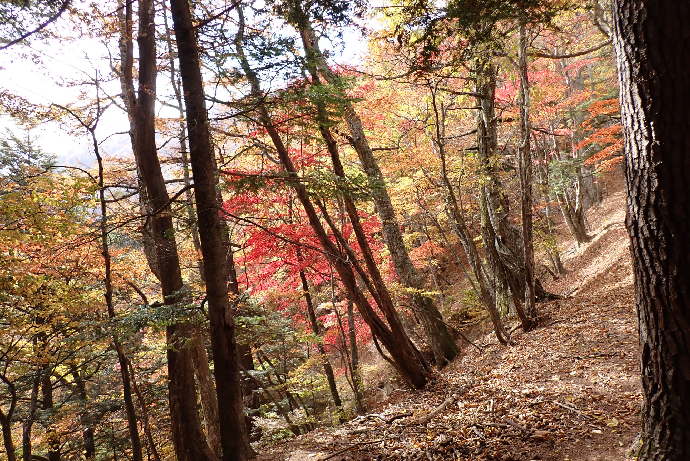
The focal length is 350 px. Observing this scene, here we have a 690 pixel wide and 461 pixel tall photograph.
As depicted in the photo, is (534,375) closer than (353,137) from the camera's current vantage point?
Yes

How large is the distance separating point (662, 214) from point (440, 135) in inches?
216

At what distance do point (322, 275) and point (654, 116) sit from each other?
7.52 m

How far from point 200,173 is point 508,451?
4147 millimetres

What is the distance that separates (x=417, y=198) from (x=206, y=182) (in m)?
6.27

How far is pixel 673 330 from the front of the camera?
207 cm

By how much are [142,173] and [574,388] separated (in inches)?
278

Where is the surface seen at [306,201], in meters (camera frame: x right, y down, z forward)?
(-0.61, -0.46, 5.55)

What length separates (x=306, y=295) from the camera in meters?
11.2

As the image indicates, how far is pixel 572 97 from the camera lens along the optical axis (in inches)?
537

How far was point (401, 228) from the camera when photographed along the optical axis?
21750 millimetres

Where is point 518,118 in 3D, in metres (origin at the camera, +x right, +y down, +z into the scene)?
(3.35, -2.17, 6.88)

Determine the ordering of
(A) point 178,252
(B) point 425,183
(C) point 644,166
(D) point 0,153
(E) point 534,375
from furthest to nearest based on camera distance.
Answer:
1. (D) point 0,153
2. (B) point 425,183
3. (A) point 178,252
4. (E) point 534,375
5. (C) point 644,166

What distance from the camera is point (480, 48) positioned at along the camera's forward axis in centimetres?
490

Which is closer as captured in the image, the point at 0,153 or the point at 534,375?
the point at 534,375

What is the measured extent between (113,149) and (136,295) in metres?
61.4

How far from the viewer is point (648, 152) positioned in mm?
2068

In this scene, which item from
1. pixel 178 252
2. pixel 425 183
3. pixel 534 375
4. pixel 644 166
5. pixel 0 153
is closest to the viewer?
pixel 644 166

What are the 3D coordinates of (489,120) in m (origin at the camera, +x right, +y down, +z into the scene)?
(3.22, -2.44, 7.90)

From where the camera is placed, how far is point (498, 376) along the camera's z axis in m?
5.23

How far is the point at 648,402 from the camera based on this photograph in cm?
231

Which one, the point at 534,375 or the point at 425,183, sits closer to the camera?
the point at 534,375

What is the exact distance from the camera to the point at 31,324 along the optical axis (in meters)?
8.05
